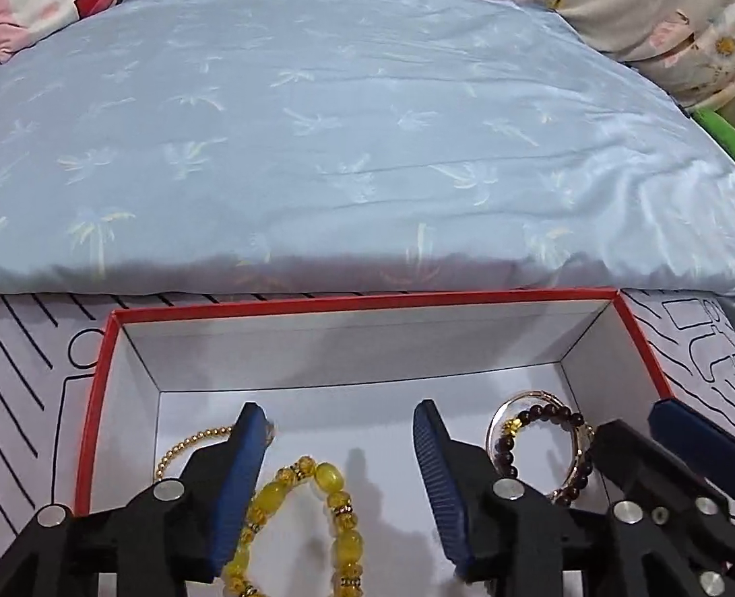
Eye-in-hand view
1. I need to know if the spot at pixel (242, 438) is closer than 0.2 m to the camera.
Yes.
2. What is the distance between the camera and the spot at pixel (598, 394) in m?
0.190 m.
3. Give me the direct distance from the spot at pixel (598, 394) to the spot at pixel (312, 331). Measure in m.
0.151 m.
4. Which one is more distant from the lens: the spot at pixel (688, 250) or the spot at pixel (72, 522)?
The spot at pixel (688, 250).
